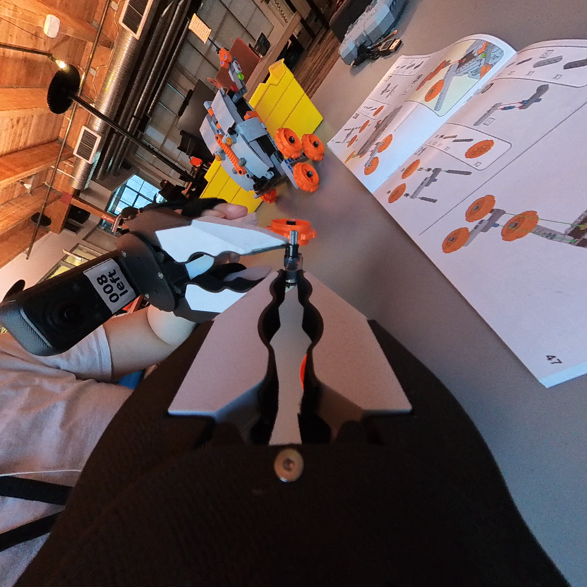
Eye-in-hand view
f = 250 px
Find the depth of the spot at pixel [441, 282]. 142mm
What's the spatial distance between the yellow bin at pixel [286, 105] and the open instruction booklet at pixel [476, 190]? 373mm
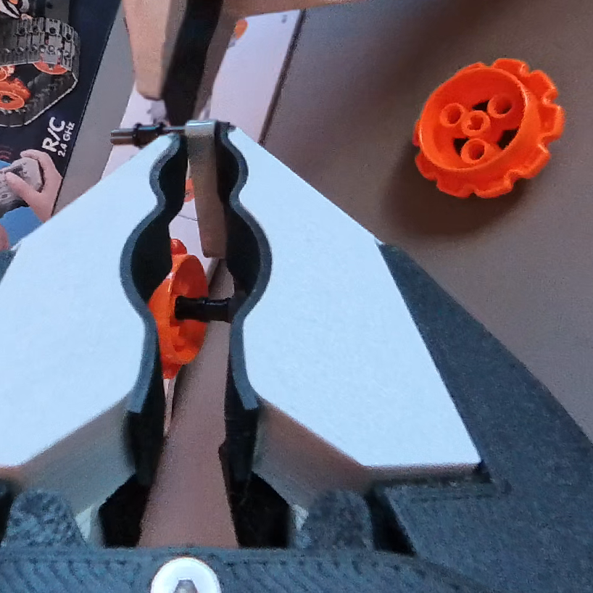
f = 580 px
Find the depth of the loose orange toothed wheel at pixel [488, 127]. 162mm
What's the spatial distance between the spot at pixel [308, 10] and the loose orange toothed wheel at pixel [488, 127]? 113mm
